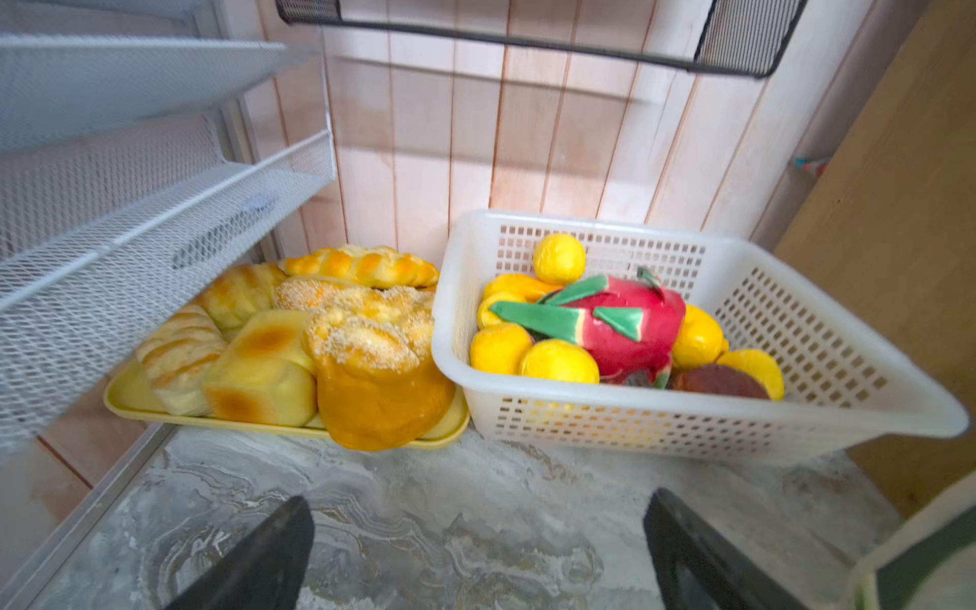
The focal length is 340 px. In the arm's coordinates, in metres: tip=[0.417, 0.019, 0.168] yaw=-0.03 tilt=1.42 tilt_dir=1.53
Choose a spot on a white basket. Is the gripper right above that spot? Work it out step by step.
White basket: at (865, 392)
Spot straight below the gripper: below the image
Error right in the image: about 0.309 m
Error up in the image: about 0.131 m
Image right, in the arm's axes = (cos(yaw), sin(yaw)) = (cos(-0.03), sin(-0.03)) = (1.000, -0.030)
Image up, in the arm's axes = (-sin(yaw), cos(yaw)) = (0.030, 1.000)
Move = error right * image right + error up * image up = 0.309 * (1.000, -0.030) + 0.131 * (0.030, 1.000) = (0.313, 0.122) m
Goal = tip + move = (0.417, 0.019) + (0.313, 0.122) = (0.730, 0.141) m
Distance to move = sqrt(0.313^2 + 0.122^2) = 0.336 m
Lined up (within 0.02 m)? 0.336 >= 0.02, so no
